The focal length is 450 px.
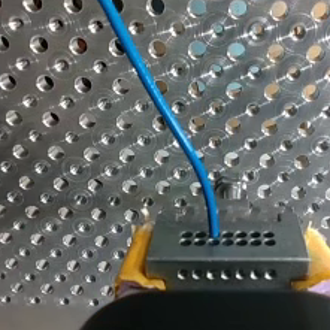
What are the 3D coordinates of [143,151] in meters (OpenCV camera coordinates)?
(-0.012, -0.008, 0.260)

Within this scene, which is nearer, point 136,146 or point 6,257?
point 136,146

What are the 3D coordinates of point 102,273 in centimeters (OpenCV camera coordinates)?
(-4.1, 7.2, 30.3)

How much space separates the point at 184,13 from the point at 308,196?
0.406 ft

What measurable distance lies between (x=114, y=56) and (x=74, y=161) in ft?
0.222

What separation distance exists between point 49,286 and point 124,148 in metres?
0.120

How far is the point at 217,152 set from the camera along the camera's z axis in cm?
25.4

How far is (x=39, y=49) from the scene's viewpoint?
245 mm

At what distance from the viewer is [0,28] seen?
241 millimetres

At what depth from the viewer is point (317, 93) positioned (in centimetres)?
23.3

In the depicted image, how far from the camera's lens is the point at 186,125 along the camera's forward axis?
25.0cm

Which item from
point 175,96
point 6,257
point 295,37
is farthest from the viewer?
point 6,257

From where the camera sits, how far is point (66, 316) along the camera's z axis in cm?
32.3

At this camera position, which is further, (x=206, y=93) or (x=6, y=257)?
(x=6, y=257)

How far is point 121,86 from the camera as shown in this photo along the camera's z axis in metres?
0.248

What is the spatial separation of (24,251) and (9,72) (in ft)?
0.390

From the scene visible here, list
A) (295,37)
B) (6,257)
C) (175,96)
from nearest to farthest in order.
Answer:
(295,37)
(175,96)
(6,257)

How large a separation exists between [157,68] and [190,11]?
1.31 inches

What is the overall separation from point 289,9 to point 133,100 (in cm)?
9.3

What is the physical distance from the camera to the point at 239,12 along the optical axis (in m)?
0.221

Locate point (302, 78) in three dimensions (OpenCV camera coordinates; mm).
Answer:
(71, -45, 229)

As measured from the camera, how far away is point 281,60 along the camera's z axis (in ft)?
0.745

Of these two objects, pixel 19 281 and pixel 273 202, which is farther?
pixel 19 281
